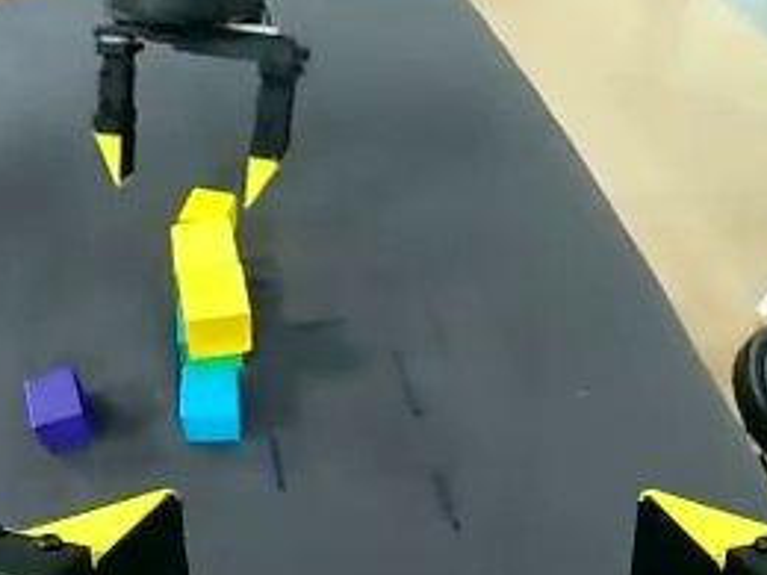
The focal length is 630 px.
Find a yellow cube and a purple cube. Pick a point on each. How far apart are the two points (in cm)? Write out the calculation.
Yellow cube: at (213, 290), depth ≈ 27.0 cm
Purple cube: at (54, 399), depth ≈ 27.5 cm
Gap across the image ≈ 11.1 cm
Depth gap = 27.5 - 27.0 = 0.5 cm
Distance = √(gap across the image² + depth gap²) = √(11.1² + 0.5²) = 11.1 cm
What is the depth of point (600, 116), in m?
2.073
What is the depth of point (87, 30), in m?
0.547
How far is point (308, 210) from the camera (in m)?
0.439
